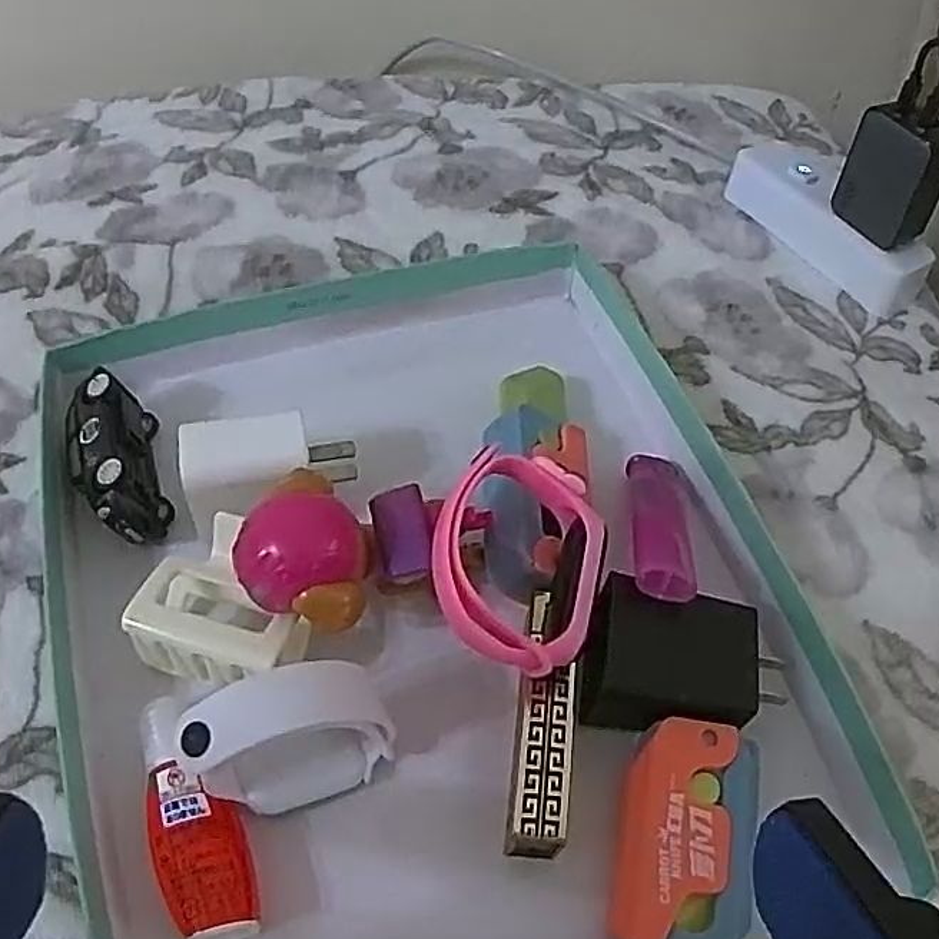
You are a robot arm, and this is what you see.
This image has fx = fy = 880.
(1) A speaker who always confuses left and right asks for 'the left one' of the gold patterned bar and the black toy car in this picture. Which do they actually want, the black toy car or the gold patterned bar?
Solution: The gold patterned bar
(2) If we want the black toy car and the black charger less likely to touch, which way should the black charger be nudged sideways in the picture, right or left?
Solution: Right
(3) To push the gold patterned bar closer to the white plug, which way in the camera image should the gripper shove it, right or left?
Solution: Left
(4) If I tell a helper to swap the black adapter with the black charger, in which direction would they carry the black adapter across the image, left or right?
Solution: Left
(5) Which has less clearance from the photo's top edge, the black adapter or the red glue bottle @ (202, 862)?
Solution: The black adapter
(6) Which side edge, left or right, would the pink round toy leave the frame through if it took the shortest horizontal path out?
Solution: Left
